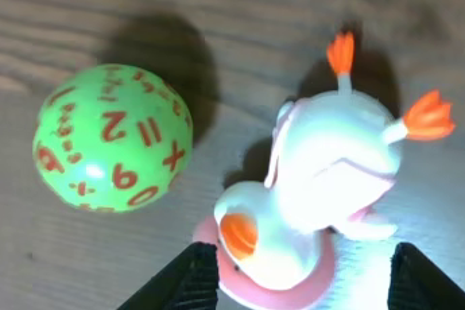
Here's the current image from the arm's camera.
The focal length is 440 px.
<question>Told to pick the object farther left in the photo, which should the robot choose: the green ball or the pink-and-white toy?</question>
<answer>the green ball</answer>
<question>Gripper shoves the green ball sideways, camera view: which way does it go, left or right?</question>
<answer>left</answer>
<question>Would the test x > width / 2 evaluate to true for the pink-and-white toy?</question>
<answer>yes</answer>
